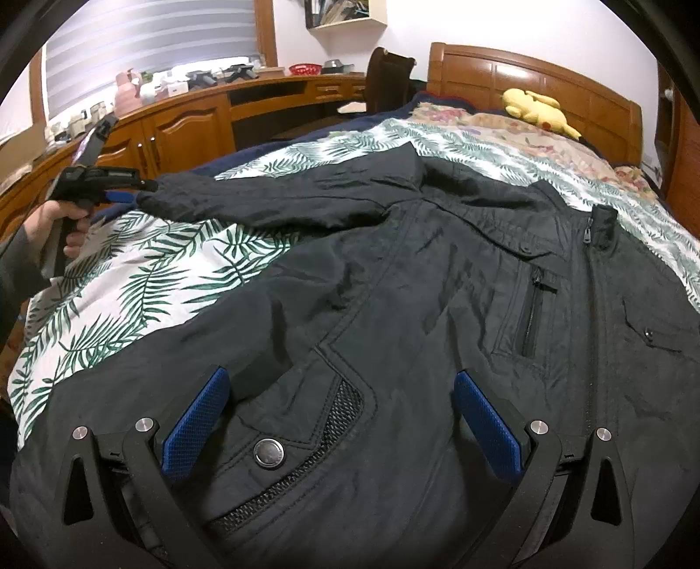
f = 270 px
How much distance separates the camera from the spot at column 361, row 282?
approx. 17.6 centimeters
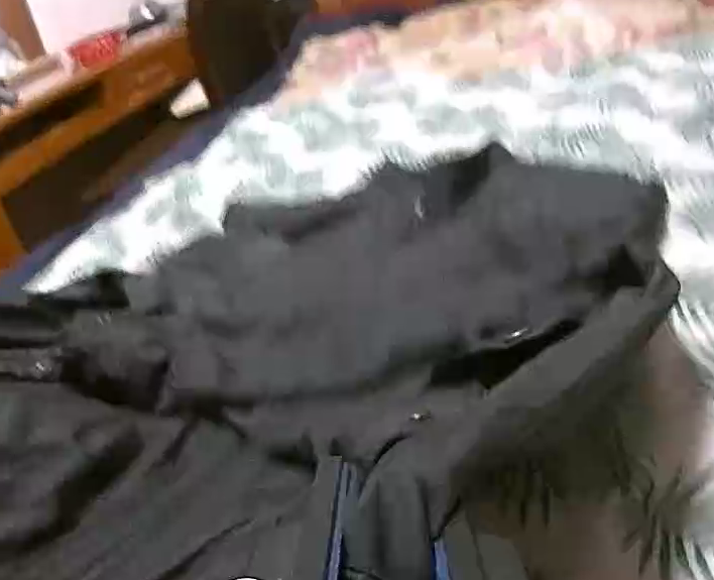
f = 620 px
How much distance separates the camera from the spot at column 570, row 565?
approx. 26.0 centimeters
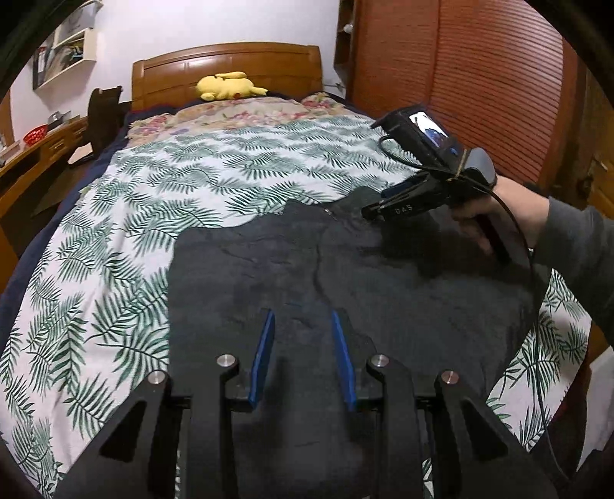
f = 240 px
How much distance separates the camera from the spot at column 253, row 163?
approx. 54.1 centimeters
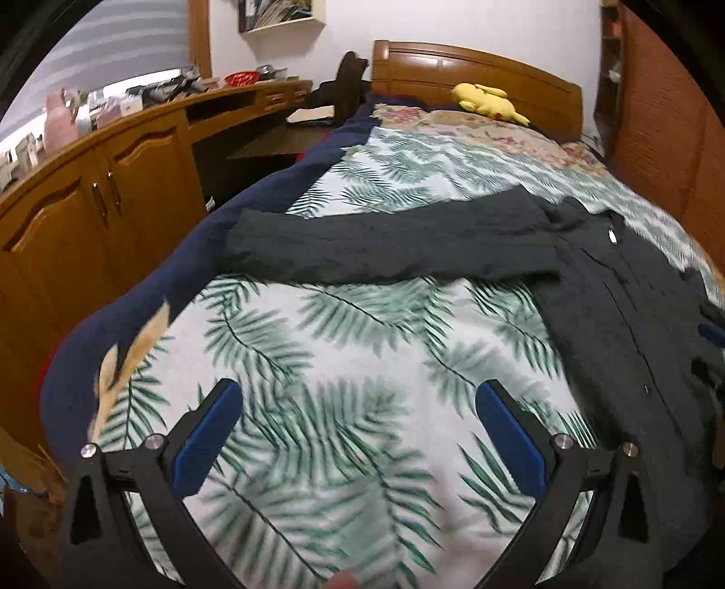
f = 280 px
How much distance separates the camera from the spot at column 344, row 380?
approx. 18.6 centimeters
